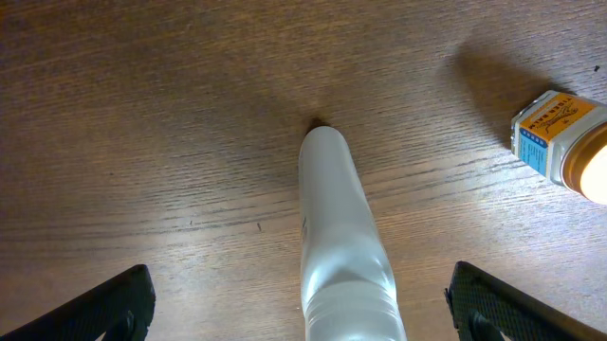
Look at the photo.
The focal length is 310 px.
Q: Along the approach axis only, how far from the fingertips to the container at (560, 127)? Use m. A rough figure will do.
A: For the fingertips to be even with the container at (560, 127), the arm must advance 0.07 m.
Q: My fingers vs the container at (560, 127): how far apart, left to right? Use m. A rough figure will do.
A: I need to move sideways to line up with the container at (560, 127), and the move is 0.12 m to the right.
